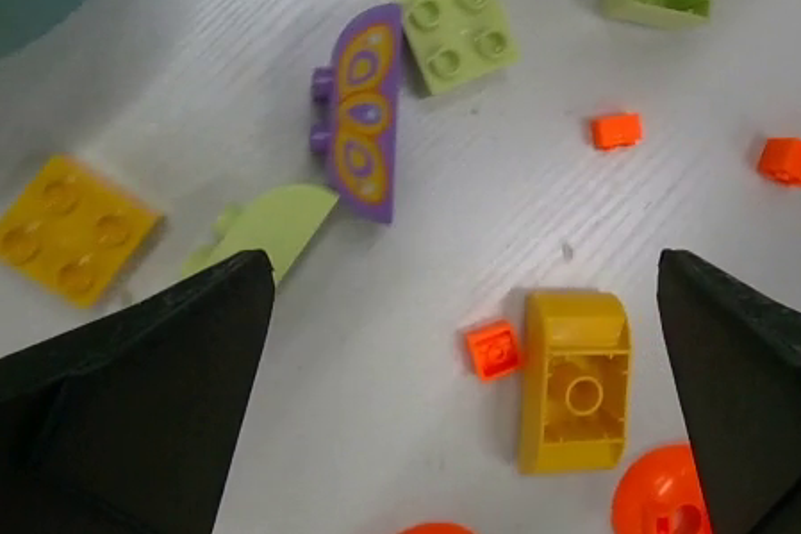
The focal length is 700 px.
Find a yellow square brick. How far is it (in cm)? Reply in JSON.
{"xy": [75, 225], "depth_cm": 18.8}
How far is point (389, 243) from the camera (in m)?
0.232
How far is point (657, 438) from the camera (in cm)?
26.3
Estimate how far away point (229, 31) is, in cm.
21.5
